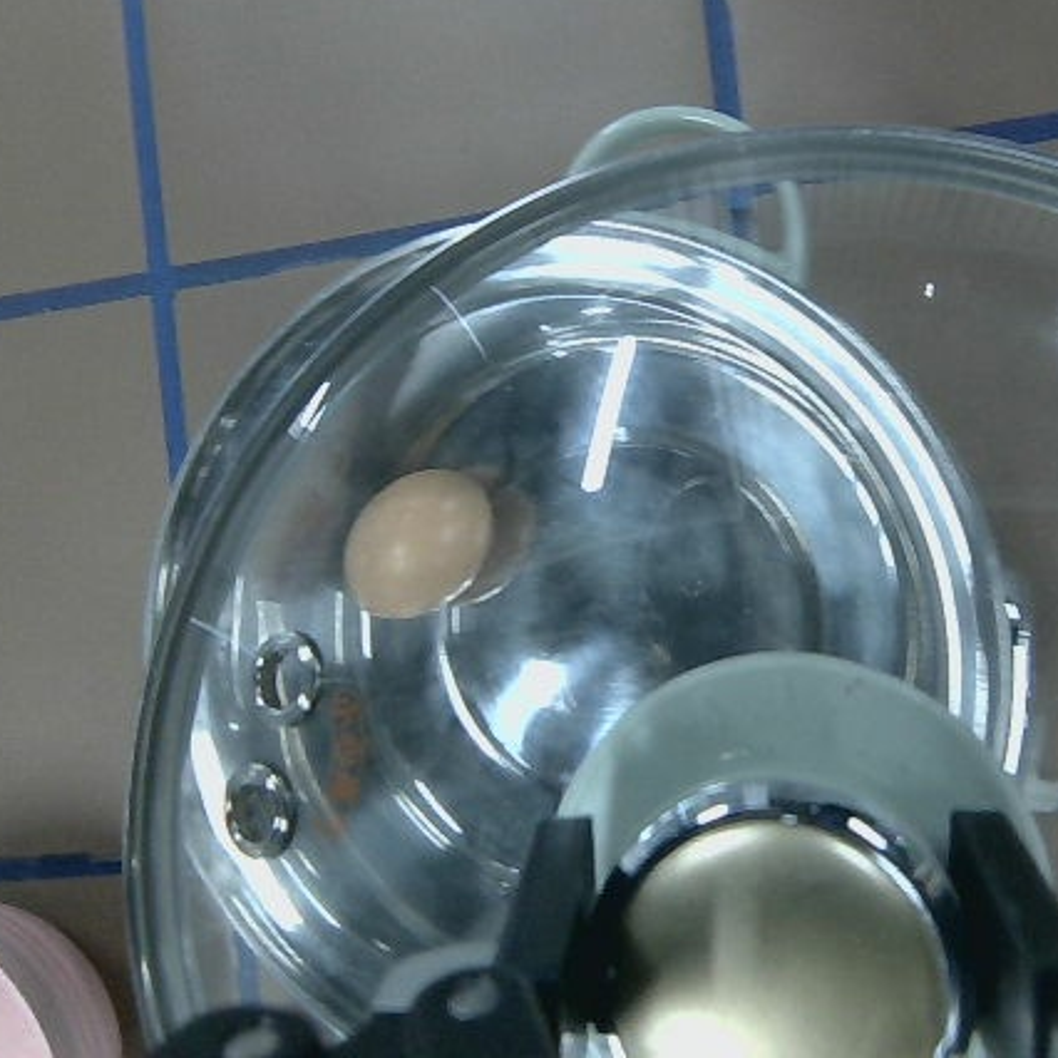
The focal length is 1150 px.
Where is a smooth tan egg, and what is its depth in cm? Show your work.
Position in the image: (420, 537)
Endpoints: (354, 592), (485, 493)
Apparent size = sqrt((485 - 354)^2 + (592 - 493)^2) = 164 px
Physical size: about 3.4 cm
Depth = focal length * physical size / apparent size = 1150 * 3.4 / 164 = 23.8 cm
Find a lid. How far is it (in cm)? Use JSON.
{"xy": [1021, 488], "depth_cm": 40.8}
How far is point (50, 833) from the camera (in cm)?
48.0
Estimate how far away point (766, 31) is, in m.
0.43
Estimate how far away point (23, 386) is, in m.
0.48
